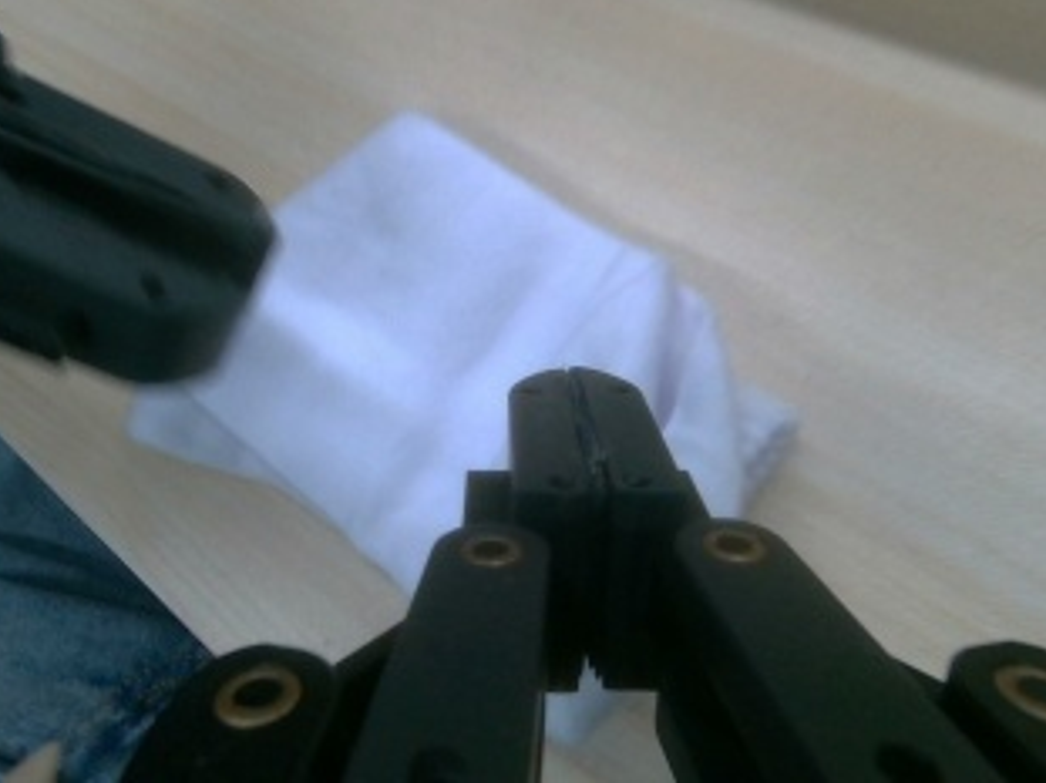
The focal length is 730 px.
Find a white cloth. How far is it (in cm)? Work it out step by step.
Position in the image: (445, 287)
Edge pixels: (378, 558), (583, 219)
Apparent span = √((583 − 378)² + (558 − 219)²) = 396 px
True span ≈ 8.4 cm
Depth = focal length × true span ÷ apparent span = 730 × 8.4 ÷ 396 = 15.5 cm
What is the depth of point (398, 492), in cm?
15.2
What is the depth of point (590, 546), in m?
0.076
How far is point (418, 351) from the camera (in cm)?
15.8
